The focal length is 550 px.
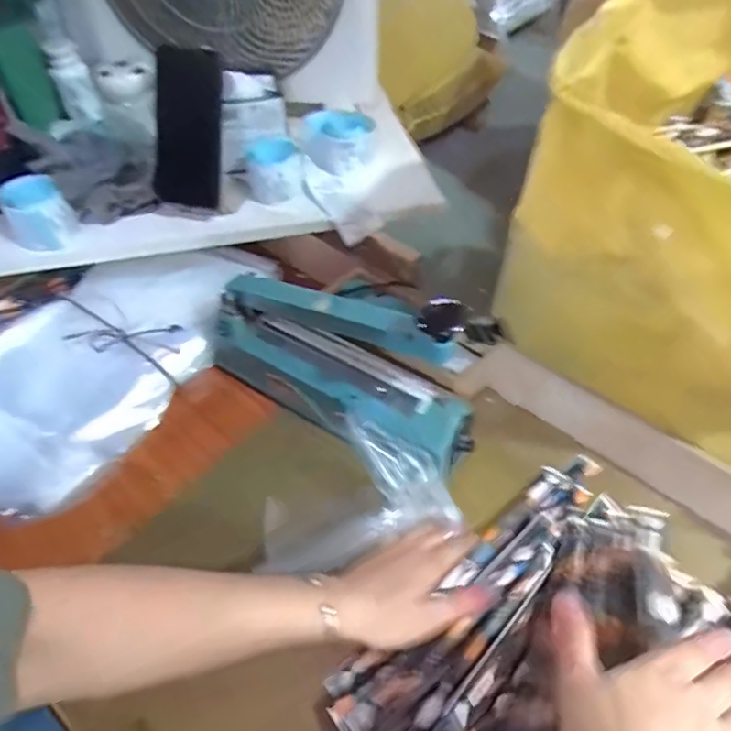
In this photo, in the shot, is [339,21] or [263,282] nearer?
[263,282]

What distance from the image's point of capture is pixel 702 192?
35.8 cm

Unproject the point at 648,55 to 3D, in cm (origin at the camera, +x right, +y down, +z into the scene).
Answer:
(26.1, -28.6, 51.0)

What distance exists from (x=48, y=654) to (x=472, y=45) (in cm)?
189.0

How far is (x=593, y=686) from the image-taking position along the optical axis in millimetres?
297

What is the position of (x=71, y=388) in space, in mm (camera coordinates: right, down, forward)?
(-314, 25, 591)

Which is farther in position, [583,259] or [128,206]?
[128,206]

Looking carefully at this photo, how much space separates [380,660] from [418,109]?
144.0 cm

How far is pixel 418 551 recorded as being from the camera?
0.46 metres

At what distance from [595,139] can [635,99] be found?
23.0 centimetres

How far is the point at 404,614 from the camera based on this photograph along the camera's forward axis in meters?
0.41

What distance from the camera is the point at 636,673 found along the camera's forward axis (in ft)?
0.99

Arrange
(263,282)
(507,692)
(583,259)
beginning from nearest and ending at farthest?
(507,692) < (583,259) < (263,282)

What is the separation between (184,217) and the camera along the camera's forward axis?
0.65 m

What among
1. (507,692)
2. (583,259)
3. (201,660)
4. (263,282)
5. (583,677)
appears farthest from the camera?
(263,282)

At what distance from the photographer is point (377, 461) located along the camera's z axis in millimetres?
494

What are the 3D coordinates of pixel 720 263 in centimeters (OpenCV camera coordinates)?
(25.5, -7.3, 39.7)

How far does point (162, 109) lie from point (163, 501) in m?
0.48

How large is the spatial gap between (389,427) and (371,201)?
1.041ft

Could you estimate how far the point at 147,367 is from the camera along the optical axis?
61.3cm

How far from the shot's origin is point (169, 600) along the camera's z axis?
1.167 ft

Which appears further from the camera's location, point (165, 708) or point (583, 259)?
point (583, 259)

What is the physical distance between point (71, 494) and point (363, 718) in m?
0.35
